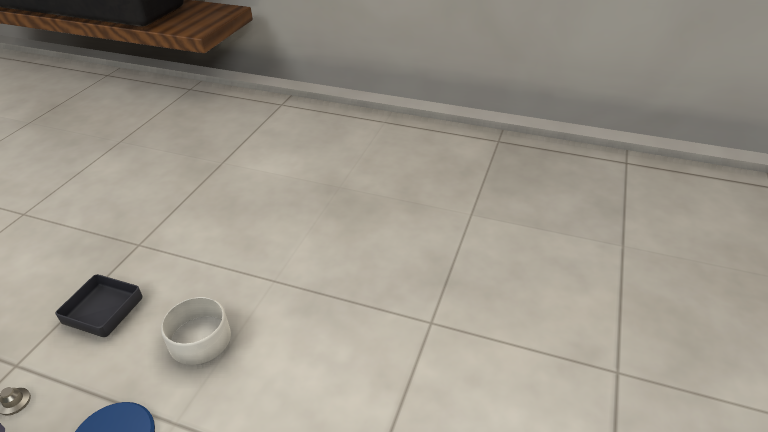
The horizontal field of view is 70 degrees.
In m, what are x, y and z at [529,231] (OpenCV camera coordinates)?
(0.292, 0.031, 1.111)

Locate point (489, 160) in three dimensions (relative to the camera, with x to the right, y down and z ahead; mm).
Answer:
(249, -131, 1306)

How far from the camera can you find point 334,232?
44.03 inches

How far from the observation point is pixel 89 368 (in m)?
0.878

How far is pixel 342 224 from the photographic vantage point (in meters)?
1.137

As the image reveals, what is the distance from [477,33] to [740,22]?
59.9 centimetres

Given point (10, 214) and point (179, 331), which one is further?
point (10, 214)

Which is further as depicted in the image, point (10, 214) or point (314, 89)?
point (314, 89)

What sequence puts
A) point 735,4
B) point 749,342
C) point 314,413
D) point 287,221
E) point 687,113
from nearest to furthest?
point 314,413 < point 749,342 < point 287,221 < point 735,4 < point 687,113

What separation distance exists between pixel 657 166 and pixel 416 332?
29.28 inches

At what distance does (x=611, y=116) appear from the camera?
4.854 feet

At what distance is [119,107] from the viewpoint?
1536mm

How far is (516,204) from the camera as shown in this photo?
1.178 m

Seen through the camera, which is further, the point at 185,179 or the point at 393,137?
the point at 393,137

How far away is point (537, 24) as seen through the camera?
4.590 ft

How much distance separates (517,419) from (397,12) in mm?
1114

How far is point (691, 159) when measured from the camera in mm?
1291

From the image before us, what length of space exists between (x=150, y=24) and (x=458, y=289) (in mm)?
1122

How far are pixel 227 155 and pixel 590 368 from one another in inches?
36.69

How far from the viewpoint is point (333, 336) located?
918 millimetres

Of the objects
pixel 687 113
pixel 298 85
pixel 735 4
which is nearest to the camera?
pixel 735 4

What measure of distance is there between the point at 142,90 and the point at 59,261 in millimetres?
714

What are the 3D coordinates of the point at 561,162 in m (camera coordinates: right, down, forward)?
(0.415, -0.125, 1.295)
